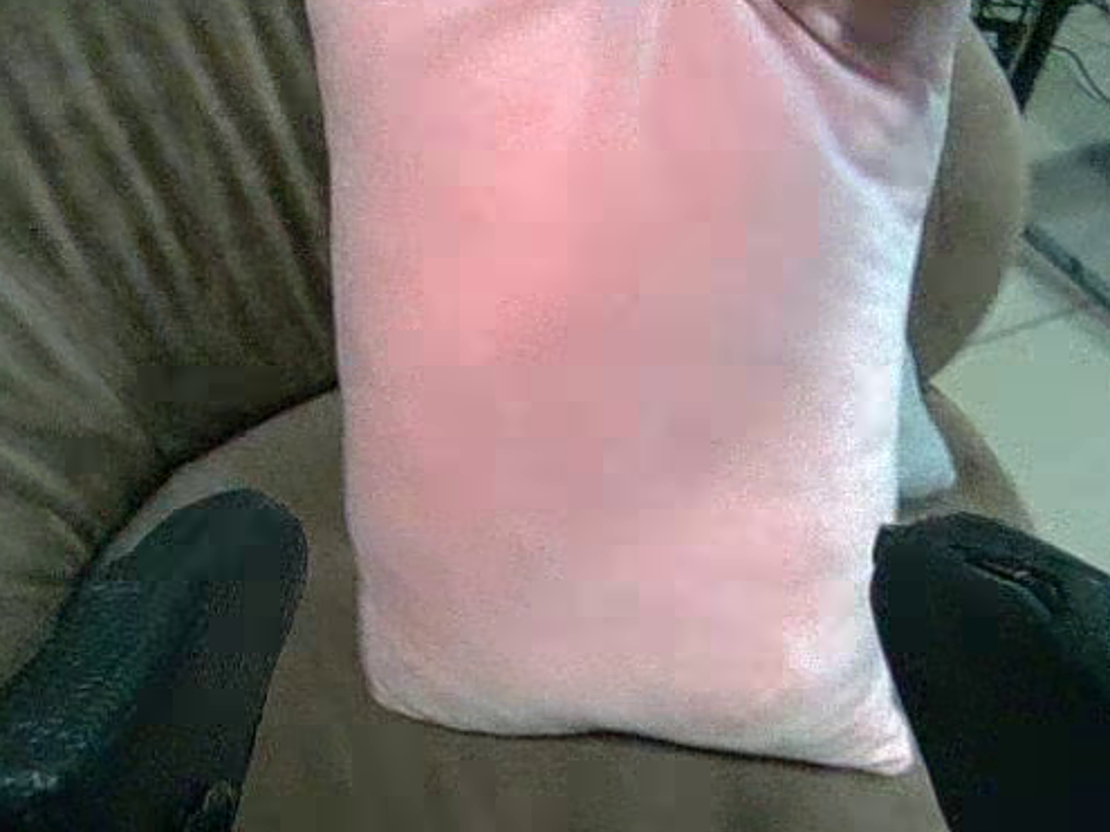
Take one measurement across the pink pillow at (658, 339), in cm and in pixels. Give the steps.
Physical size ≈ 24.0 cm
Edge pixels: (338, 315), (899, 358)
Apparent size = √((899 - 338)² + (358 - 315)²) = 563 px
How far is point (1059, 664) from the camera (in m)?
0.07
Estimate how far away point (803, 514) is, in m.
0.38
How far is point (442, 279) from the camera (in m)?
0.37
